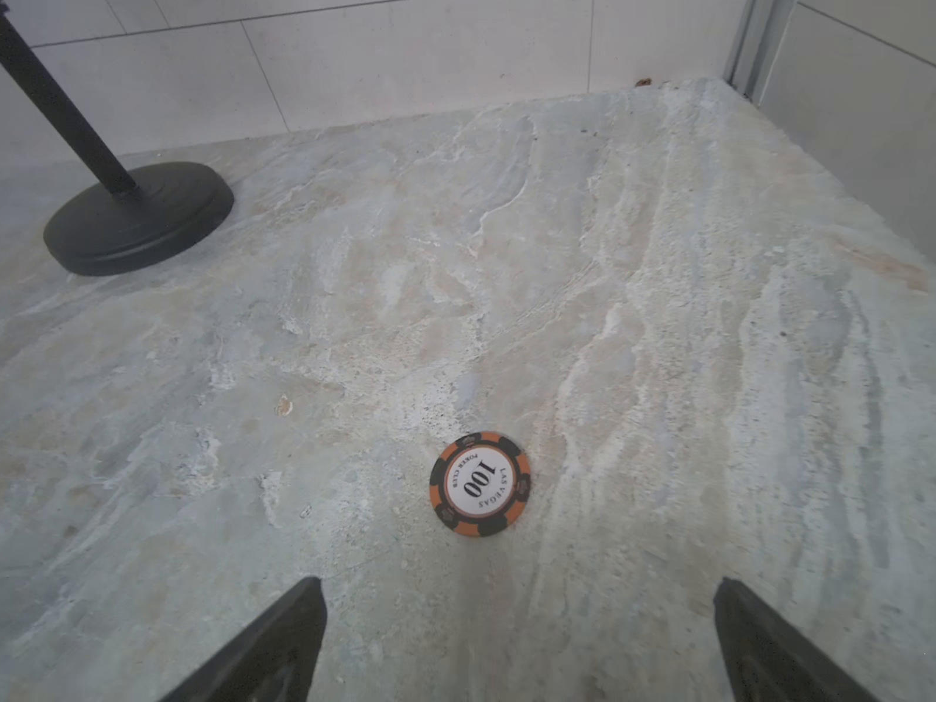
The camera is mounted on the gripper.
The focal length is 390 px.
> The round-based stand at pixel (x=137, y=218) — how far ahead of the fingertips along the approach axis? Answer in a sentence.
Moving straight along its axis, the tool tip reaches the level of the round-based stand at pixel (x=137, y=218) after 0.229 m.
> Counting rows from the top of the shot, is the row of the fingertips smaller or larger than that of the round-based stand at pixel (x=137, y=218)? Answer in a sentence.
The row number is larger for the fingertips.
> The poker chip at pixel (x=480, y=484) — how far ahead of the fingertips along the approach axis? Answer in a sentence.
Moving straight along its axis, the tool tip reaches the level of the poker chip at pixel (x=480, y=484) after 0.060 m.
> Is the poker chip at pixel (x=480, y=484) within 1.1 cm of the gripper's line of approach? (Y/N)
N
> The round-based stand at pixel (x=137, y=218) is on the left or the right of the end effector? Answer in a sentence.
Relative to the end effector, the round-based stand at pixel (x=137, y=218) falls on the left.
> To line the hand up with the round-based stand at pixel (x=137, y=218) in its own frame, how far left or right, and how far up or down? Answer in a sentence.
The alignment correction needed for the round-based stand at pixel (x=137, y=218) in the gripper's frame is 0.270 m left and 0.055 m up.
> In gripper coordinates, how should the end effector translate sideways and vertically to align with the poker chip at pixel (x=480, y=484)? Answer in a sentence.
The alignment correction needed for the poker chip at pixel (x=480, y=484) in the gripper's frame is 0.016 m left and 0.021 m down.
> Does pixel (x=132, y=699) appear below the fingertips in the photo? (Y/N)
Y.
